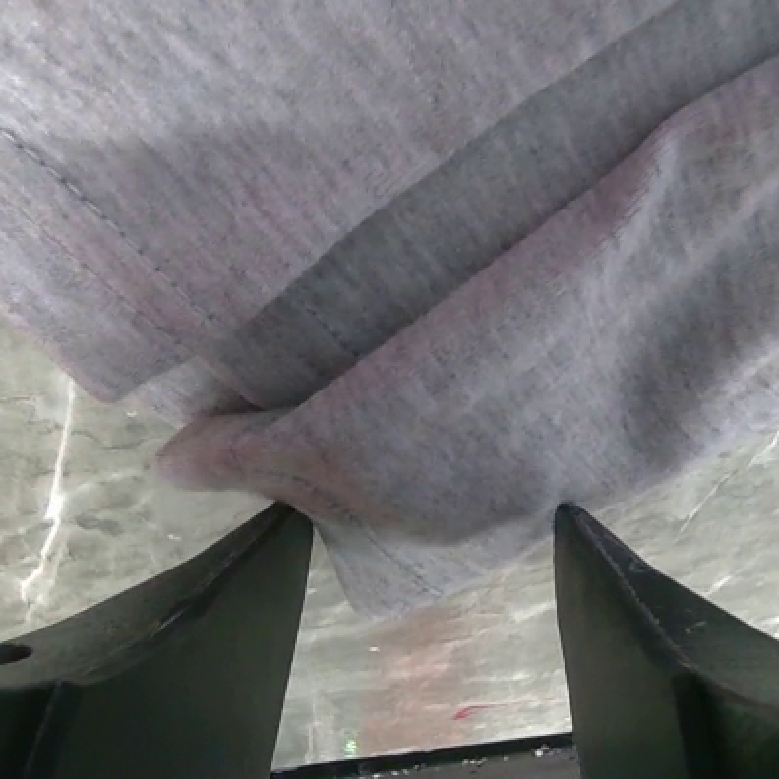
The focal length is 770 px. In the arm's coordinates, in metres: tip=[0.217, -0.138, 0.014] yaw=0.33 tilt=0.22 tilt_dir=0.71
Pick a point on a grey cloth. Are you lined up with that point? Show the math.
Grey cloth: at (508, 229)
Spot straight below the gripper: (429, 517)
Gap right in the image ~ 0.014 m
Gap up in the image ~ 0.060 m
Image right, in the arm's axes = (cos(yaw), sin(yaw)) = (cos(0.33), sin(0.33)) = (0.946, 0.324)
Image up, in the arm's axes = (-sin(yaw), cos(yaw)) = (-0.324, 0.946)
Move = gap right * image right + gap up * image up = 0.014 * (0.946, 0.324) + 0.060 * (-0.324, 0.946) = (-0.006, 0.061) m
New position = tip + move = (0.217, -0.138) + (-0.006, 0.061) = (0.211, -0.077) m
Length of the move = sqrt((-0.006)**2 + 0.061**2) = 0.061 m
Lined up (within 0.02 m)? 0.061 >= 0.02, so no
